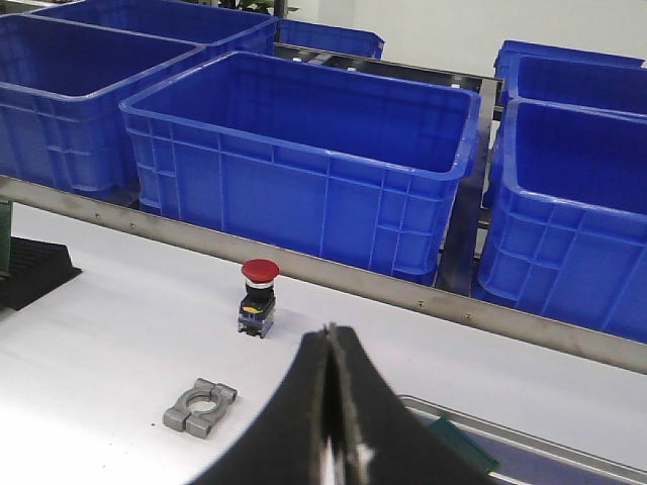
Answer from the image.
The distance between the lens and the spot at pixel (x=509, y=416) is 18.4 in.
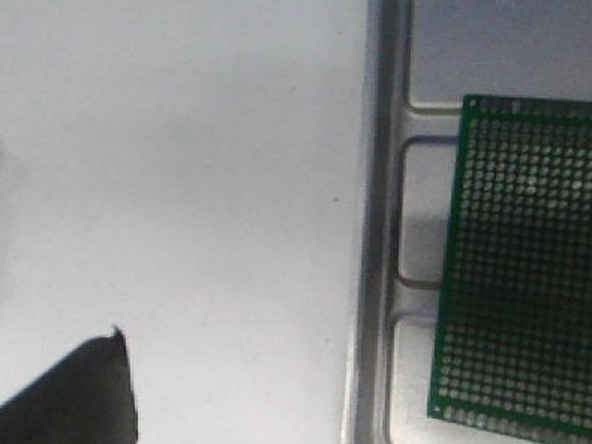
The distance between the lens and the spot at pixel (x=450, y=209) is 7.1 in.
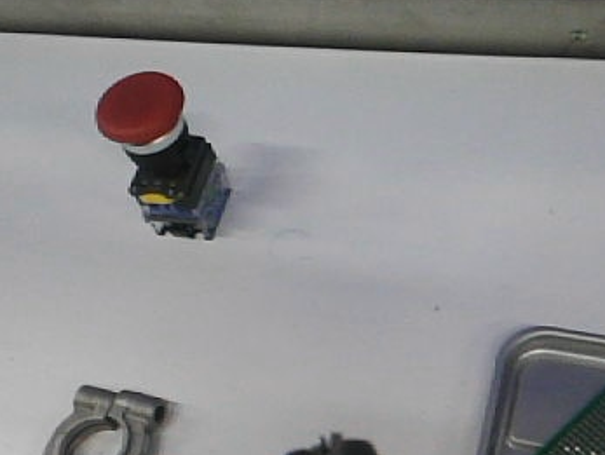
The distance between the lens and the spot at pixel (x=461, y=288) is 14.2 in.
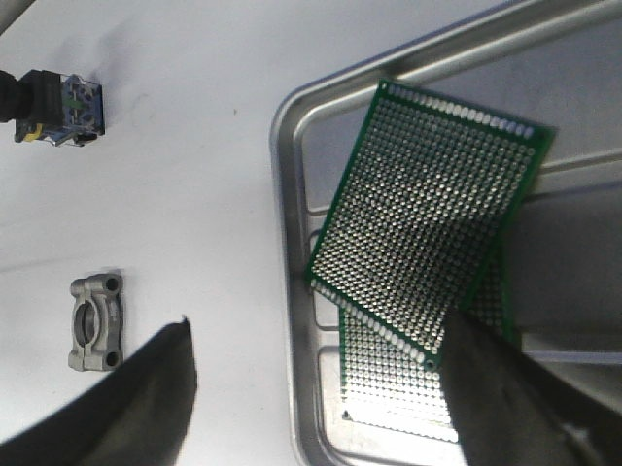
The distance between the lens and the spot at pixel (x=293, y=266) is 7.4 in.
